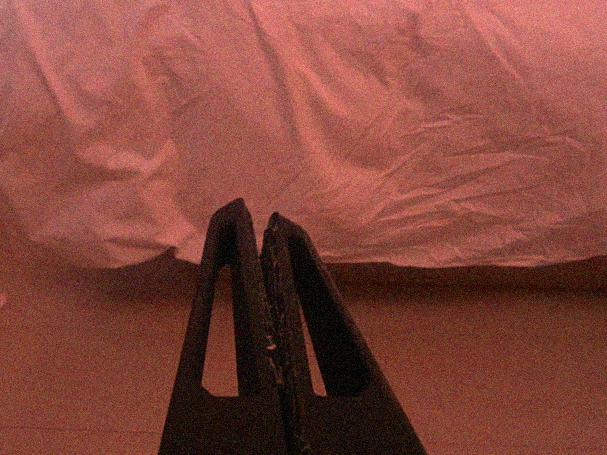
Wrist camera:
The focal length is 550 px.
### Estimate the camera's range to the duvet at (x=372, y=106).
73.0 cm

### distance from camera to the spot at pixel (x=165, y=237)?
76.9 cm

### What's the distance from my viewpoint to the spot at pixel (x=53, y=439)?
80.0 cm

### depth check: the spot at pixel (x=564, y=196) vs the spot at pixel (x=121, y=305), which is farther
the spot at pixel (x=121, y=305)

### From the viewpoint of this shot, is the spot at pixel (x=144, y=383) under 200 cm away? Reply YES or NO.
YES

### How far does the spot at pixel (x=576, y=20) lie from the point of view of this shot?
71.5 cm

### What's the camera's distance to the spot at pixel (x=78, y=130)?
70.9 cm

